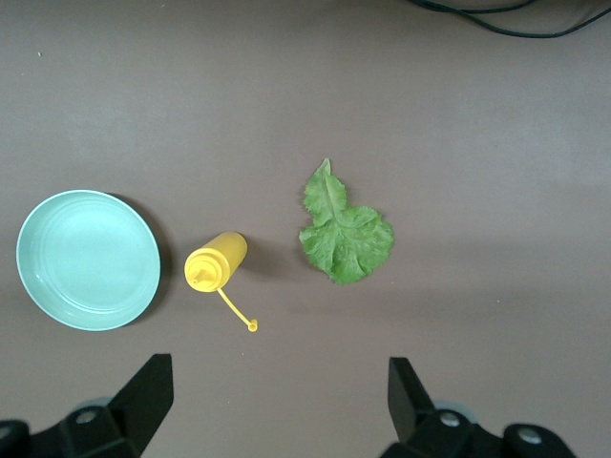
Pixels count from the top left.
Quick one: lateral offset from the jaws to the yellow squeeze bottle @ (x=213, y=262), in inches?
3.3 inches left.
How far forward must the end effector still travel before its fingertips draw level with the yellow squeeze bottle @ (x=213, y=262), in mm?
Around 214 millimetres forward.
